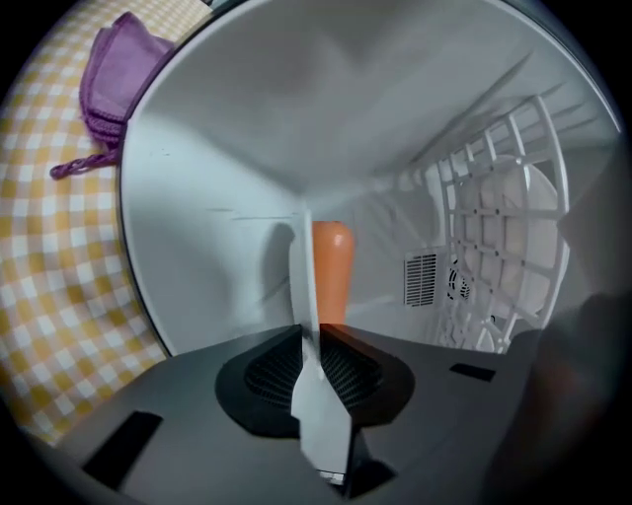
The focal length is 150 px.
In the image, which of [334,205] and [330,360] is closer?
[330,360]

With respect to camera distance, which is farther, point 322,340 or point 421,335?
point 421,335

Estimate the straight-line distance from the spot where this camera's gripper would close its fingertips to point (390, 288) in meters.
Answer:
0.147

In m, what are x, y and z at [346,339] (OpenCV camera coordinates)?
(0.018, 0.051, 0.078)

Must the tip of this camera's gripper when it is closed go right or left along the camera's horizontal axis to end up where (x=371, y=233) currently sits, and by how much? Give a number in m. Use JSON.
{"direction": "right", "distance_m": 0.071}

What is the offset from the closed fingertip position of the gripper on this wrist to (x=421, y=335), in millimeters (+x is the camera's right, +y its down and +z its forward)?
(179, 96, 100)

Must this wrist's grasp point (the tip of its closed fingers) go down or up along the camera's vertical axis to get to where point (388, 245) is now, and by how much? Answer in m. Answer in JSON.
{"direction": "up", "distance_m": 0.063}

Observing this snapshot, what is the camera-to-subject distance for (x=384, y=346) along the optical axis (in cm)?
6.6

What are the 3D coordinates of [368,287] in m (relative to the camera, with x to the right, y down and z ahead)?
(0.082, 0.055, 0.218)

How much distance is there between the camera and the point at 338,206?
0.671ft

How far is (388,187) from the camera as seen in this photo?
181 millimetres

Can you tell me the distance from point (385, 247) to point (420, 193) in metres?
0.089

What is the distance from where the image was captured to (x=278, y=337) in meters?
0.084

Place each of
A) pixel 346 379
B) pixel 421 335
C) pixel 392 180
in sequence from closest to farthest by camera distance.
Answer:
pixel 346 379 → pixel 392 180 → pixel 421 335

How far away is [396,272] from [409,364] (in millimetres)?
174

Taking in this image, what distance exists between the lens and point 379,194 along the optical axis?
186mm

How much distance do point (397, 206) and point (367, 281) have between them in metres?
0.117

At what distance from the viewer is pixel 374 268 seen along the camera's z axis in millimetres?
211

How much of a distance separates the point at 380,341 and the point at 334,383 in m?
0.049

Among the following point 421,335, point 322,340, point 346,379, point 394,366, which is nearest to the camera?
point 394,366

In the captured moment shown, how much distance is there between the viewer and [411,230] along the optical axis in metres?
0.185

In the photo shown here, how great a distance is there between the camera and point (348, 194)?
0.196 m

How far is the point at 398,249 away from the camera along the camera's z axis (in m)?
0.195

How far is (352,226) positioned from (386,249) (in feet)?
0.194

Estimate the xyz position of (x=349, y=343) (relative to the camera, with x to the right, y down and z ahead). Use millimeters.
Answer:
(19, 51, 74)

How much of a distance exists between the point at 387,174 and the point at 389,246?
3.91 inches
